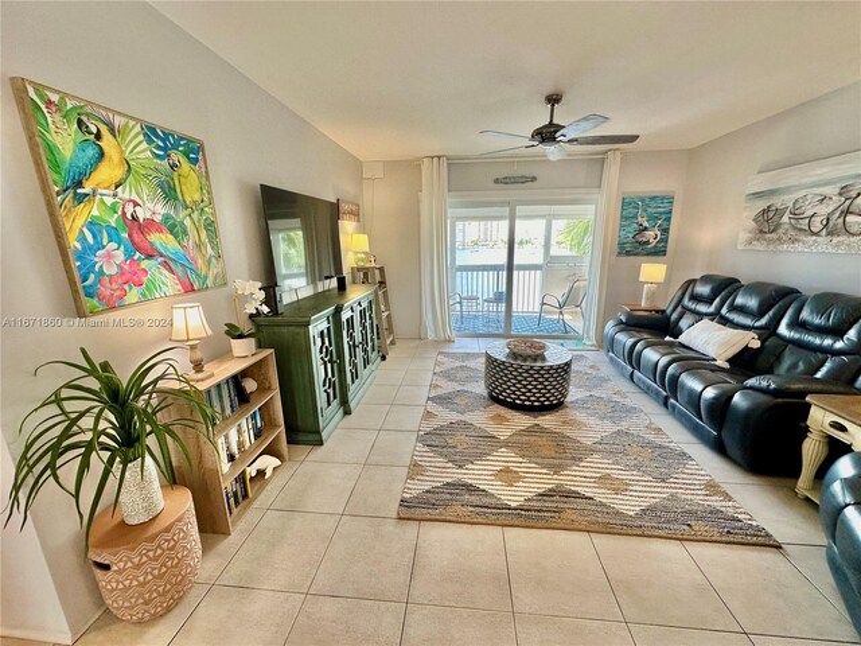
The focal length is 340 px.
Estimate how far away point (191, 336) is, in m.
1.548
